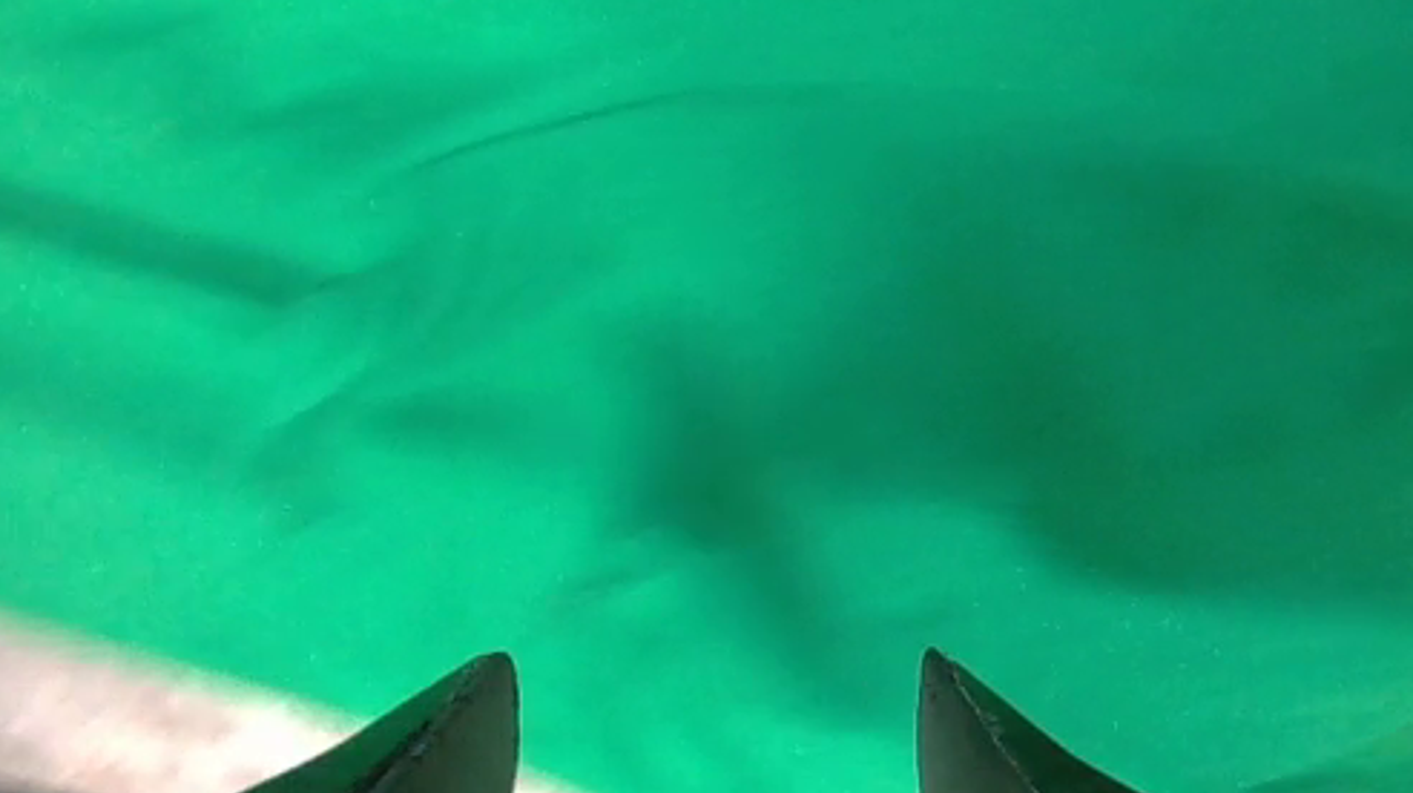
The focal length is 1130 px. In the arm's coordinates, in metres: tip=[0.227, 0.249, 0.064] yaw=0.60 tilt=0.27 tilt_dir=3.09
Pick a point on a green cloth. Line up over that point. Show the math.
Green cloth: at (707, 288)
Where the gripper would land: (783, 479)
Gap right in the picture ~ -0.012 m
Gap up in the picture ~ 0.031 m
Picture right, in the arm's axes = (cos(yaw), sin(yaw)) = (cos(0.60), sin(0.60)) = (0.825, 0.565)
Picture up, in the arm's axes = (-sin(yaw), cos(yaw)) = (-0.565, 0.825)
Move = gap right * picture right + gap up * picture up = -0.012 * (0.825, 0.565) + 0.031 * (-0.565, 0.825) = (-0.027, 0.019) m
Goal = tip + move = (0.227, 0.249) + (-0.027, 0.019) = (0.200, 0.268) m
Distance to move = sqrt((-0.027)**2 + 0.019**2) = 0.033 m
Lined up before moving (within 0.02 m)? 0.033 >= 0.02, so no
